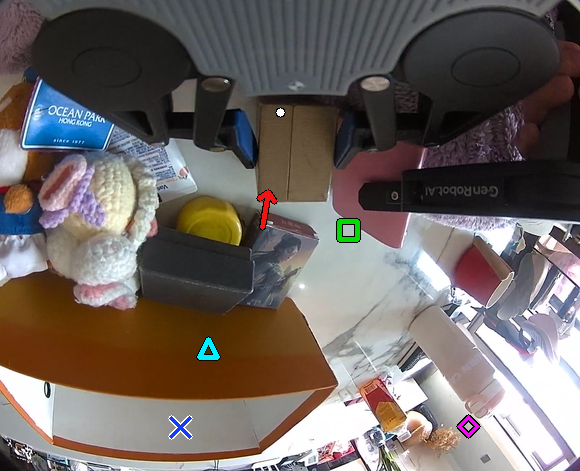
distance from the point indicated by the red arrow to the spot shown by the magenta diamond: 295.6 cm
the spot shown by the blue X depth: 27.1 cm
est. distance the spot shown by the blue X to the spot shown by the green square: 34.4 cm
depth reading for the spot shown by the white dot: 11.9 cm
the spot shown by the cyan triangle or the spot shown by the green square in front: the spot shown by the cyan triangle
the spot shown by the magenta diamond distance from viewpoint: 163.4 cm
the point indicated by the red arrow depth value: 13.9 cm
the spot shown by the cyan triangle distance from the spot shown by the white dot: 17.9 cm
